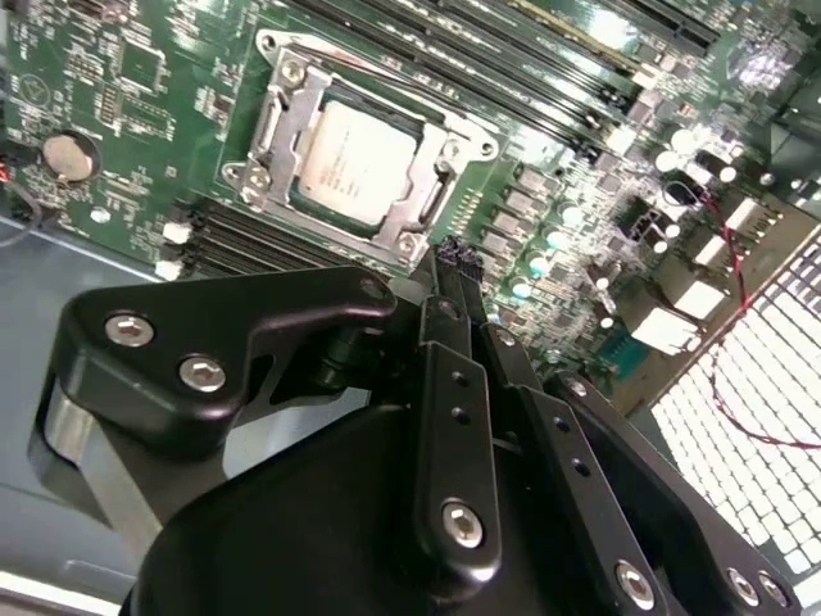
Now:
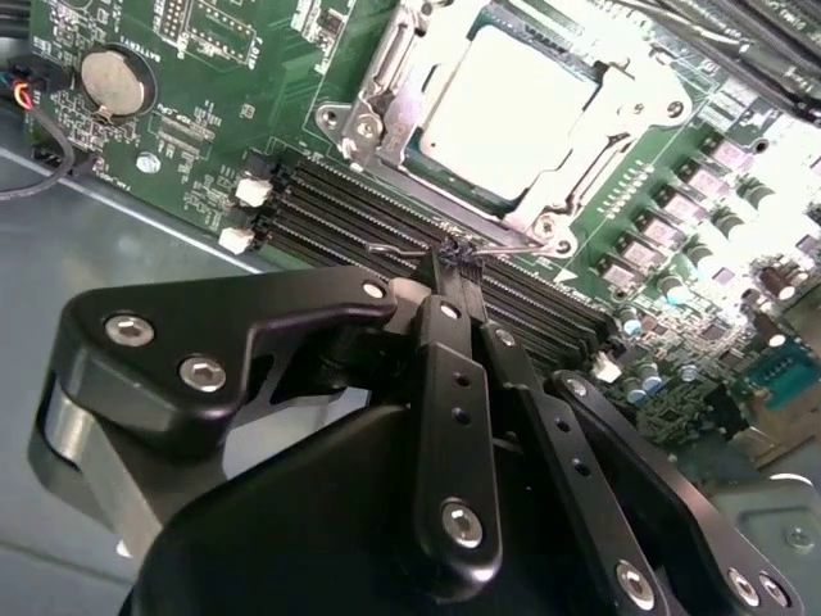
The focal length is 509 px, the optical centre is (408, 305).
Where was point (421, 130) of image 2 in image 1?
[298, 177]
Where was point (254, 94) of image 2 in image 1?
[174, 159]
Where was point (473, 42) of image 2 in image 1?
[324, 113]
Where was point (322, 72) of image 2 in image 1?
[222, 140]
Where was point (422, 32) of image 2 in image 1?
[287, 108]
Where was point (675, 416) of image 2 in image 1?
hidden
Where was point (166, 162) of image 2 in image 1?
[114, 213]
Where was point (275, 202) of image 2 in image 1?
[196, 239]
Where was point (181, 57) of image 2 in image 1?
[117, 135]
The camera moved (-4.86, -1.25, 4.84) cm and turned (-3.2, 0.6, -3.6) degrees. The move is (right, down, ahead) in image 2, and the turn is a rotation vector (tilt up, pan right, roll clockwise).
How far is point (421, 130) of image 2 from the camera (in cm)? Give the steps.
Match in image 1: (298, 177)
Lens distortion: small
With the camera's turn undone = (298, 177) rotated by (3.2, -0.6, 3.6) degrees = (300, 139)
Disparity in x = 300 - 421 = -121 px
Pixels from centre = 300 - 408 = -108 px
Depth = (focal length × move right - pixels from centre × move ahead) / disparity = (509 × (-4.86) - (-108) × 4.84) / (-121) = (-2473.74 - (-522.72)) / (-121) = -1951.02 / (-121) = 16.1 cm
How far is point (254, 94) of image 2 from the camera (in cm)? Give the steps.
Match in image 1: (174, 159)
Lens distortion: small
With the camera's turn undone = (174, 159) rotated by (3.2, -0.6, 3.6) degrees = (174, 112)
Disparity in x = 174 - 254 = -80 px
Pixels from centre = 174 - 408 = -234 px
Depth = (focal length × move right - pixels from centre × move ahead) / disparity = (509 × (-4.86) - (-234) × 4.84) / (-80) = (-2473.74 - (-1132.56)) / (-80) = -1341.18 / (-80) = 16.8 cm
